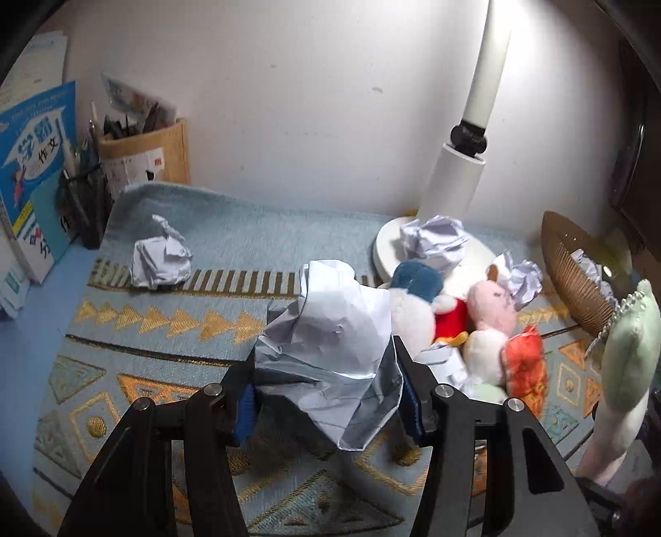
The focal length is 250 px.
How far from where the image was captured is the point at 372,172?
0.222 meters

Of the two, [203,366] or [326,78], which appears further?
[326,78]

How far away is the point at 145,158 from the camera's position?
14.2 cm

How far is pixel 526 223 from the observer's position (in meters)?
0.259

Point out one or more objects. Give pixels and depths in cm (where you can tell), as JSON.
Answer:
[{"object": "crumpled paper ball", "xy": [331, 342], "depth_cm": 7.7}, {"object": "patterned mat", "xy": [173, 231]}]

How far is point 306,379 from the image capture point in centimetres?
7.5

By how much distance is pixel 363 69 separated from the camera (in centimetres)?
15.7

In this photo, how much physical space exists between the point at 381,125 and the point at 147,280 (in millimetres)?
214

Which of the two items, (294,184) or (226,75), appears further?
(294,184)

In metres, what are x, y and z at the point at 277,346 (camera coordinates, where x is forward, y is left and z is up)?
(0.079, 0.016, -0.023)

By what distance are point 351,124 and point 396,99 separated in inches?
1.87

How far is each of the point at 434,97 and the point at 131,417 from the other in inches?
11.07

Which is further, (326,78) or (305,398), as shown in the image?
(326,78)

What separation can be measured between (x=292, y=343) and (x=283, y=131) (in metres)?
0.186

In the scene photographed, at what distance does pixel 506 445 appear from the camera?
0.145 feet

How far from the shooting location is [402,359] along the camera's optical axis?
0.087 m

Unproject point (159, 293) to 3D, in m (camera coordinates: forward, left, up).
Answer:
(0.115, 0.089, -0.009)

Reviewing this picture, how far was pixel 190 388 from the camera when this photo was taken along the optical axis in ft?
0.276
